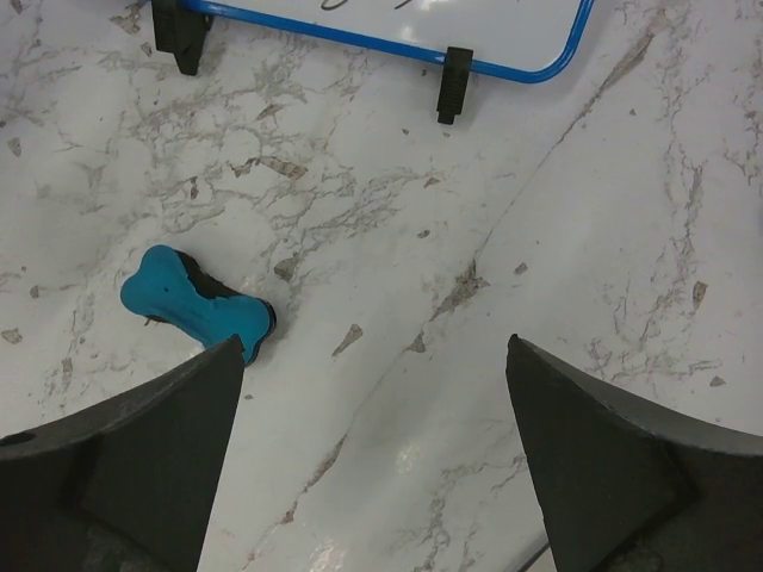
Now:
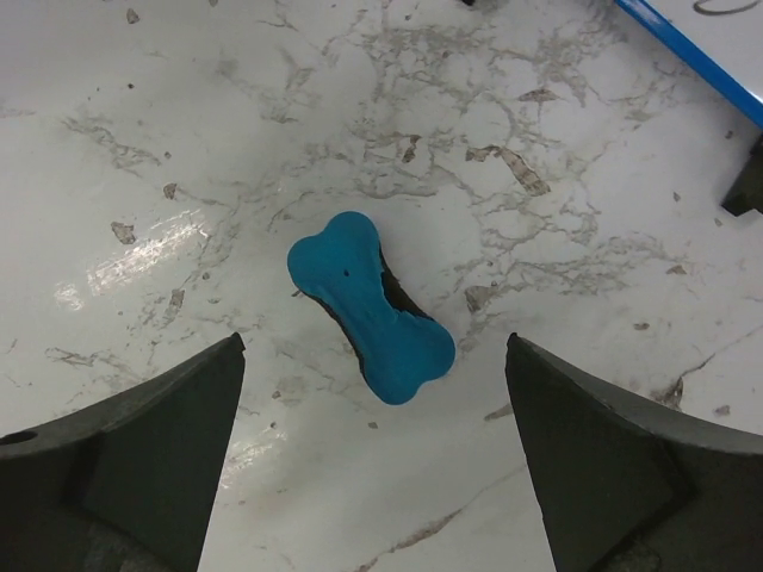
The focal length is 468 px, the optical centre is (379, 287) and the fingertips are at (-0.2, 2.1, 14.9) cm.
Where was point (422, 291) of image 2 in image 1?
[244, 281]
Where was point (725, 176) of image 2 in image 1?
[433, 101]
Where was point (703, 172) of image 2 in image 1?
[417, 105]
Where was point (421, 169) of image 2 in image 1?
[207, 198]
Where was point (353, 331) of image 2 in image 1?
[185, 328]
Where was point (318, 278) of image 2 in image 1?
[147, 301]
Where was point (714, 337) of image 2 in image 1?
[486, 217]
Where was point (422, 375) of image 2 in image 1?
[253, 337]
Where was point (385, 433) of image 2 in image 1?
[261, 397]
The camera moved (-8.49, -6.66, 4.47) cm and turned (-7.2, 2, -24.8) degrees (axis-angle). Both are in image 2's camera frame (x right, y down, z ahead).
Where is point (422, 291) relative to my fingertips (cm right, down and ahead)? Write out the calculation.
In image 1: (244, 281)
Lens distortion: small
Corrected for the turn = (244, 281) rotated by (7.2, -2, 24.8) degrees = (252, 162)
Shift in x = 252 − 422 = -170 px
Pixels from centre = 252 − 379 = -127 px
Depth = (focal length × move right − pixels from centre × move ahead) ÷ shift = (468 × (-8.49) − (-127) × 4.47) ÷ (-170) = (-3973.32 − (-567.69)) ÷ (-170) = -3405.63 ÷ (-170) = 20.0 cm
Right of the camera = (x − centre x) × depth ÷ focal length = (422 − 379) × 20.0 ÷ 468 = 1.8 cm
Down from the camera = (y − centre y) × depth ÷ focal length = (291 − 287) × 20.0 ÷ 468 = 0.2 cm
Offset = (right, down, depth) − fingertips = (1.8, 0.2, 20.0) − (-0.2, 2.1, 14.9) = (2.0, -1.9, 5.1) cm
Between the fingers? no
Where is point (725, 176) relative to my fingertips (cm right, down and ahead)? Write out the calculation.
In image 1: (433, 101)
Lens distortion: small
Corrected for the turn = (433, 101) rotated by (7.2, -2, 24.8) degrees = (509, 72)
Shift in x = 509 − 725 = -216 px
Pixels from centre = 509 − 379 = 130 px
Depth = (focal length × move right − pixels from centre × move ahead) ÷ shift = (468 × (-8.49) − 130 × 4.47) ÷ (-216) = (-3973.32 − 581.1) ÷ (-216) = -4554.42 ÷ (-216) = 21.1 cm
Right of the camera ≈ 15.8 cm
Down from the camera ≈ -5.1 cm
Offset = (right, down, depth) − fingertips = (15.8, -5.1, 21.1) − (-0.2, 2.1, 14.9) = (16.0, -7.2, 6.2) cm
Between the fingers? no
